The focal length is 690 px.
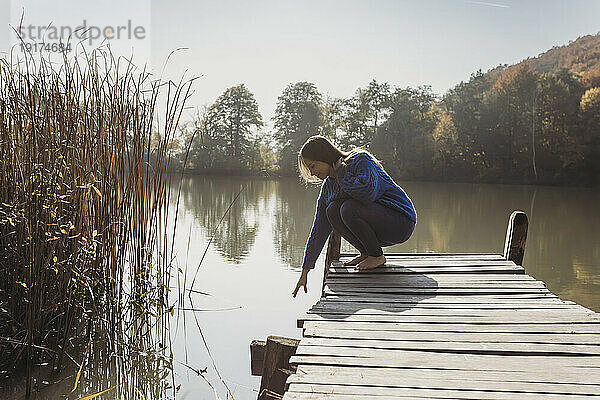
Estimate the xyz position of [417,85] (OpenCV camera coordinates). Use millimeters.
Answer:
(4165, -4058, 24406)

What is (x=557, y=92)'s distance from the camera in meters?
21.6

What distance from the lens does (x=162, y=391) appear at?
293cm

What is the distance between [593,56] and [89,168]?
2498 centimetres

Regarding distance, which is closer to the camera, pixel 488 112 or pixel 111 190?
pixel 111 190

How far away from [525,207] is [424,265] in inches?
373

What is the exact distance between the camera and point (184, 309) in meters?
4.10

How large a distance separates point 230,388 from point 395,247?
456cm

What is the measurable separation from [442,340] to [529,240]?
636 centimetres

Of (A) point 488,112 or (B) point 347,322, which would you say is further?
(A) point 488,112

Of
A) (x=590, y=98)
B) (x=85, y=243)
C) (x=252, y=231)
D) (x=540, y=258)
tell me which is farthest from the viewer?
(x=590, y=98)

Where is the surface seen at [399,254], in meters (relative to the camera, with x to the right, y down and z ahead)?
(0.53, 0.29, 3.68)

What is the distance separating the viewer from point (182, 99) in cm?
311

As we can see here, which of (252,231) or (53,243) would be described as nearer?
(53,243)

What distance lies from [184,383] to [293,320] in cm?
127

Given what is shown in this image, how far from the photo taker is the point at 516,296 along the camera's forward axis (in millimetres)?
2701

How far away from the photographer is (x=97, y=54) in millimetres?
2998

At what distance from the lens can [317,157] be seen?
10.4 ft

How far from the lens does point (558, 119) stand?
70.7ft

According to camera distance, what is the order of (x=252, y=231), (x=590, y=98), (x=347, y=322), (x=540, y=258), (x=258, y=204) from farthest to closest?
(x=590, y=98)
(x=258, y=204)
(x=252, y=231)
(x=540, y=258)
(x=347, y=322)

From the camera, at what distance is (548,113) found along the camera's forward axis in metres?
21.8

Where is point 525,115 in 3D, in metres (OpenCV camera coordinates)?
(7.28, -2.73, 22.22)

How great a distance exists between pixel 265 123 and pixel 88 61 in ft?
68.5
